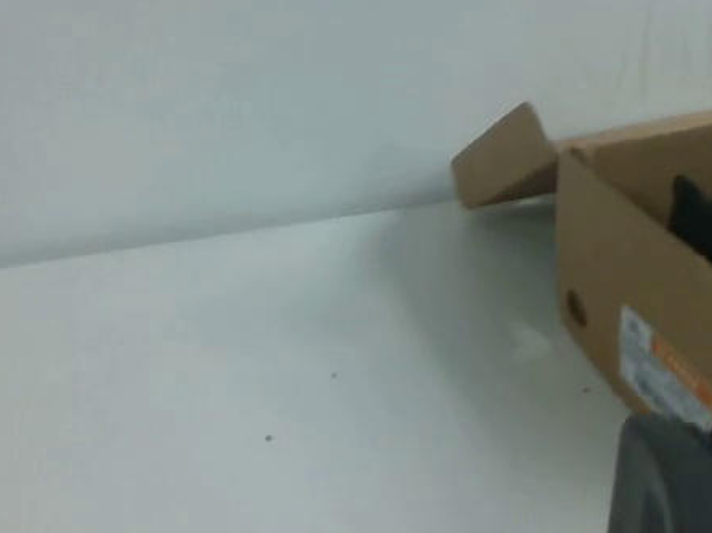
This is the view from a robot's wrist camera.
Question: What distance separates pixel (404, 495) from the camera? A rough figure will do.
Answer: 20 inches.

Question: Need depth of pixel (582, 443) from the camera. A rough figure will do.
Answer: 21 inches.

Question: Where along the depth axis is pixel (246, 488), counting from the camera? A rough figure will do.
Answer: 21 inches.

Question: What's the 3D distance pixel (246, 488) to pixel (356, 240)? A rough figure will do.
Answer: 11 inches.

